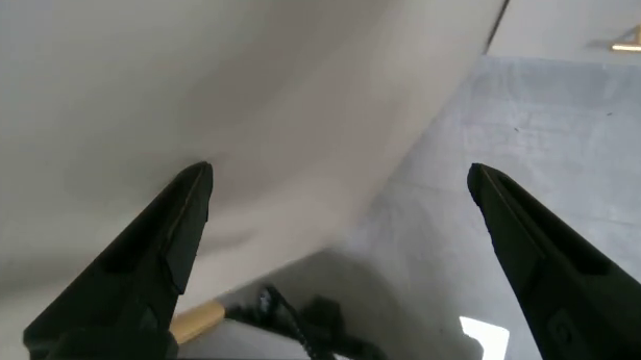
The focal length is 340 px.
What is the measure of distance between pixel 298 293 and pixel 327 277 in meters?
0.081

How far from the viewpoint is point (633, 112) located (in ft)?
1.979

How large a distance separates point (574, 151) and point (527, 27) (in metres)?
0.276

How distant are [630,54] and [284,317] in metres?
0.635

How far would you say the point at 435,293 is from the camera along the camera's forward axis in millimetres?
671

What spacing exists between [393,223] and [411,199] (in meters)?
0.061

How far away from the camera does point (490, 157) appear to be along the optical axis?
2.179ft

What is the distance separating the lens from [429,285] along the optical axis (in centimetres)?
67.6

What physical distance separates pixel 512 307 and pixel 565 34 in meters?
0.465

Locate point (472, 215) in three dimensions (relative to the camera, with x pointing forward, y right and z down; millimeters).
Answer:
(664, 294, 70)

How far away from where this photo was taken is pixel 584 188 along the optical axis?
611mm

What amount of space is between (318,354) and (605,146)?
0.608m

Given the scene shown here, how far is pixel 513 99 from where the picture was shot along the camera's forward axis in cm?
66.0

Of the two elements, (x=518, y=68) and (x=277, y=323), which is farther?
(x=518, y=68)

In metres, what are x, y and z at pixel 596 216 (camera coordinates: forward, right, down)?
(0.601, 0.484, 0.065)

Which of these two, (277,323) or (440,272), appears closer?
(277,323)

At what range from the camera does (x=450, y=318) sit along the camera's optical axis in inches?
25.92

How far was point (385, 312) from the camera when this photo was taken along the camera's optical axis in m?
0.700

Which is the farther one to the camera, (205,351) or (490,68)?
(490,68)

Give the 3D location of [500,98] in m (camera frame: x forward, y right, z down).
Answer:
(0.667, 0.351, -0.159)

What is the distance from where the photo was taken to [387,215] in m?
0.714
